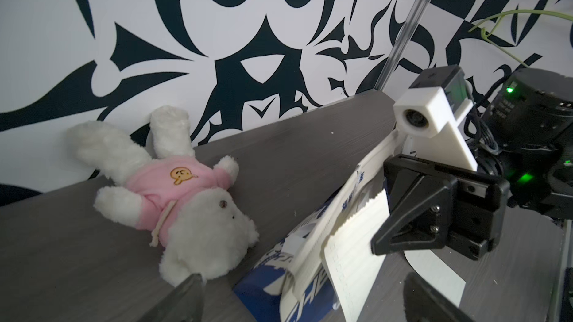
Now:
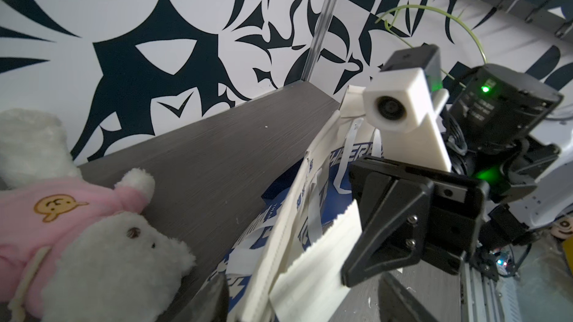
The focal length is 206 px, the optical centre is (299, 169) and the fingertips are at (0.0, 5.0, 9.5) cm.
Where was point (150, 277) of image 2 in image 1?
[229, 240]
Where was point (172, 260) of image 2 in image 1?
[244, 232]
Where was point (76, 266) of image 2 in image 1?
[189, 218]
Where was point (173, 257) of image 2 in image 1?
[245, 230]
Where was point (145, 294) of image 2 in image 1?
[224, 251]
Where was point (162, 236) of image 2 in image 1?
[239, 212]
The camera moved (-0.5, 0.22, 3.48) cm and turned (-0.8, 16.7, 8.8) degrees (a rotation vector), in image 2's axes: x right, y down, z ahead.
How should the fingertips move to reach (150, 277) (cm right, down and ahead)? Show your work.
Same point in image 1: (229, 240)
Lens distortion: small
With the camera's turn undone = (229, 240) rotated by (0.8, -16.7, -8.8) degrees = (167, 264)
Shift in x = 167 - 150 = 17 px
Pixels from centre = 167 - 299 = -132 px
Depth = (focal length * move right - pixels from centre * move ahead) / shift = (206 * (-0.5) - (-132) * 3.48) / 17 = (-103 - (-459.36)) / 17 = 356.36 / 17 = 21.0 cm
Right of the camera ≈ -15.3 cm
Down from the camera ≈ 10.4 cm
From the fingertips = (right, down, depth) - fingertips = (-15.3, 10.4, 21.0) - (0.0, 5.0, 9.5) = (-15.3, 5.4, 11.5) cm
Would the fingertips close on that exact spot? no
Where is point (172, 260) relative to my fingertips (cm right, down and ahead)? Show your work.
Same point in image 1: (244, 232)
Lens distortion: small, but non-square pixels can throw off triangulation
Depth by eye ≈ 24.9 cm
Right of the camera ≈ -15.4 cm
Down from the camera ≈ 10.4 cm
From the fingertips = (right, down, depth) - fingertips = (-15.4, 10.4, 24.9) - (0.0, 5.0, 9.5) = (-15.4, 5.4, 15.4) cm
Would the fingertips close on that exact spot? no
